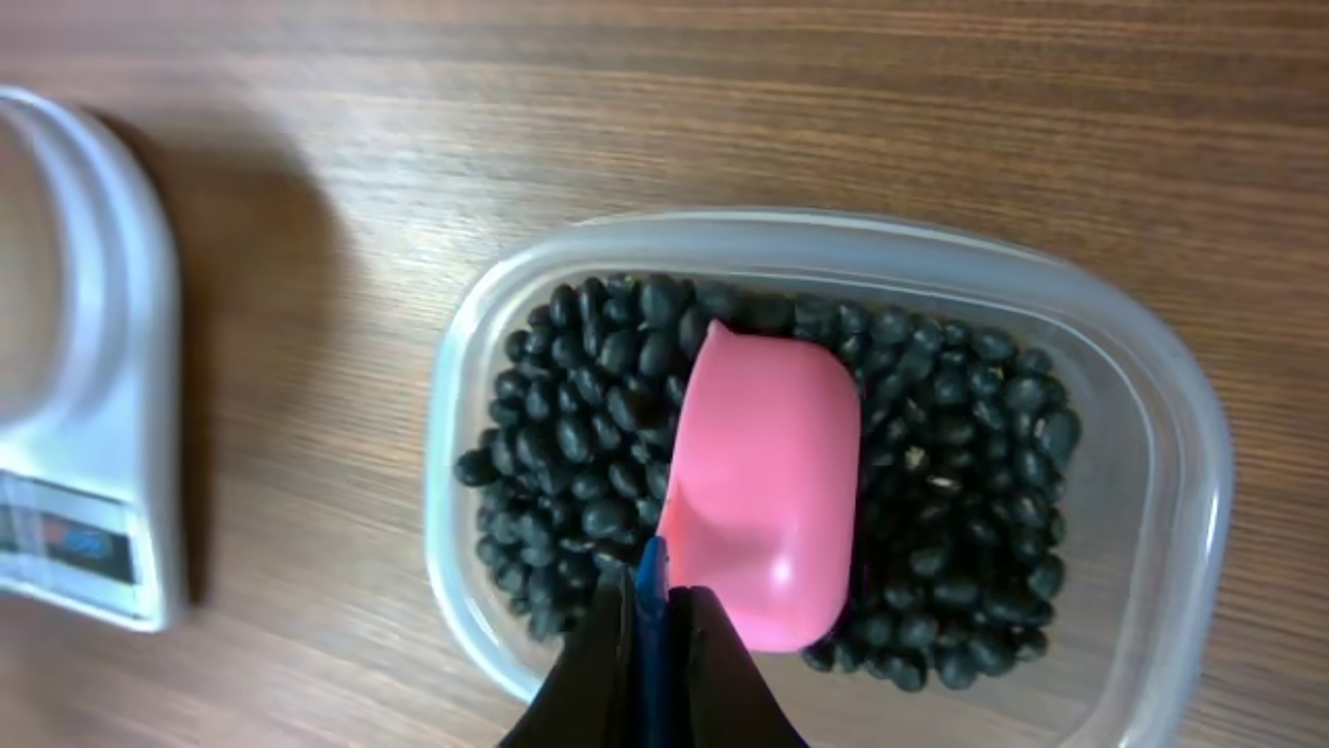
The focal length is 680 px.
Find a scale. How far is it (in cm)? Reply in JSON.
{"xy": [90, 277], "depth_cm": 24.6}
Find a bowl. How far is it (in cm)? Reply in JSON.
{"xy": [1114, 339], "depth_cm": 11.9}
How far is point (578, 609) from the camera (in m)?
0.167
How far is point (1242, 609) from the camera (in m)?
0.176
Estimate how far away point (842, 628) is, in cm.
16.6
